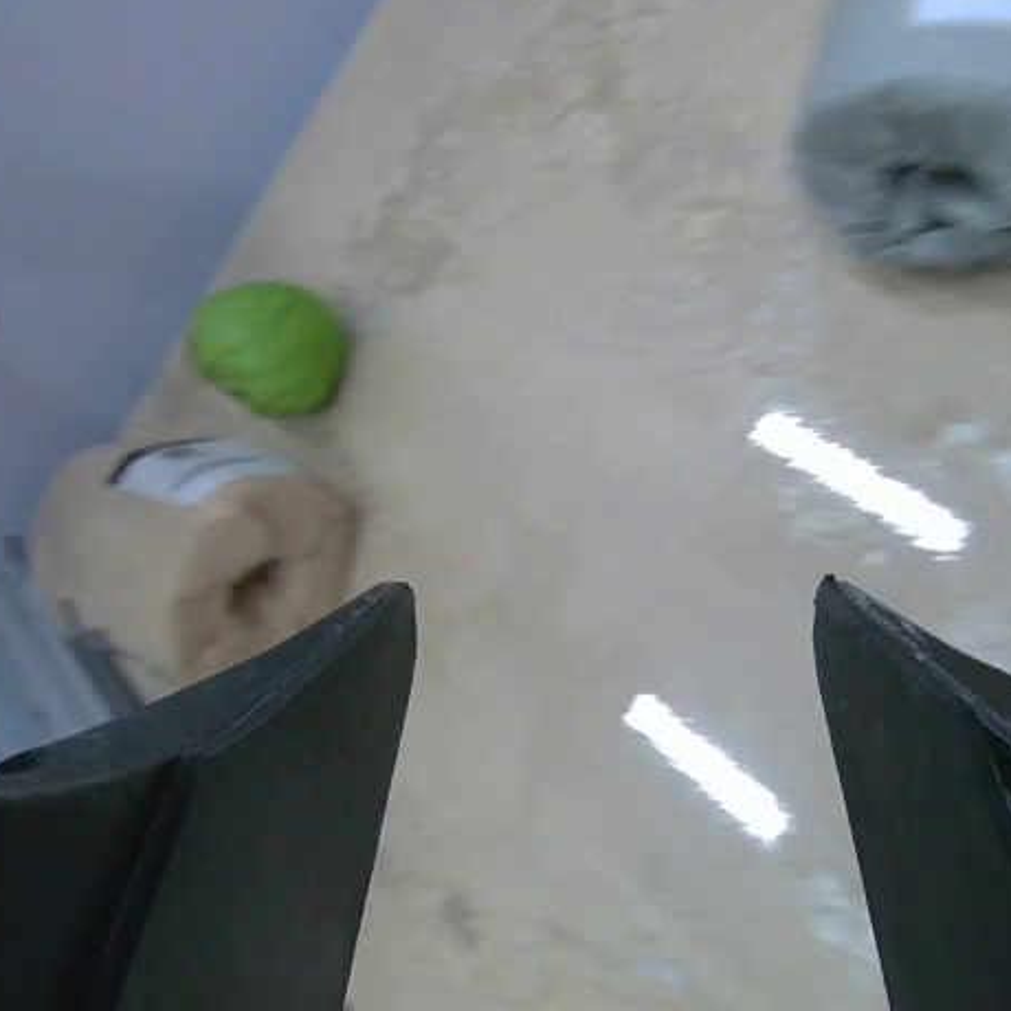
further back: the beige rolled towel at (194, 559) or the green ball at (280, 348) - The green ball.
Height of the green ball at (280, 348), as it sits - 7.2 centimetres.
